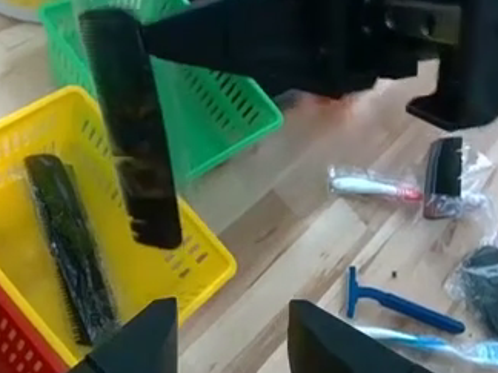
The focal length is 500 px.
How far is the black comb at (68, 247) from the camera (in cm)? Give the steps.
True size ≈ 2.7 cm
Opposite edges: (51, 253), (92, 241)
Size in the image = √((92 - 51)² + (253 - 241)²) = 43 px
Distance = focal length × true size / size in the image = 500 × 2.7 / 43 = 31.4 cm
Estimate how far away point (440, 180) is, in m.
0.458
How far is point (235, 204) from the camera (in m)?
0.390
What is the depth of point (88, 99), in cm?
31.0
